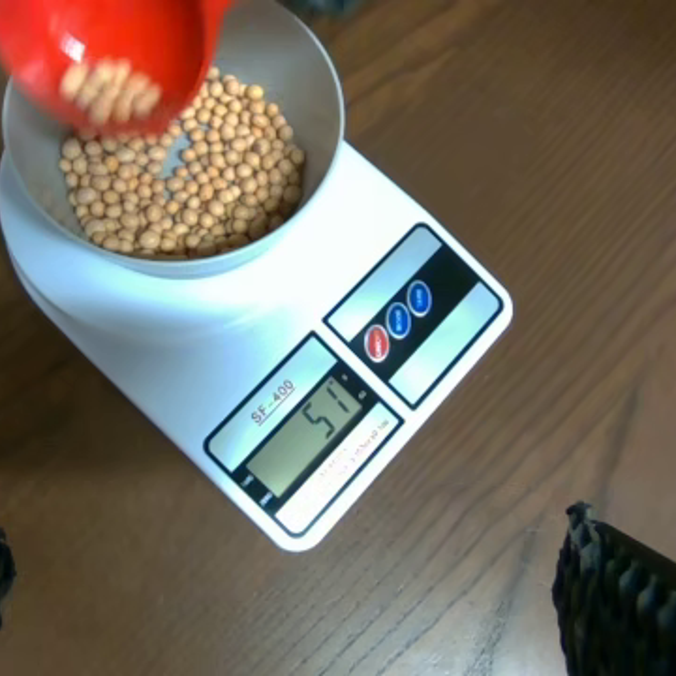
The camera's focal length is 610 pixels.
claw tip to the white bowl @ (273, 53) distance: 8.2 inches
side shift to align with the display: 0.6 inches right
the red scoop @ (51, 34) in-plane gripper correction: 2.8 inches left, 2.9 inches up
fingertip plane to the white scale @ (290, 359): 6.2 inches
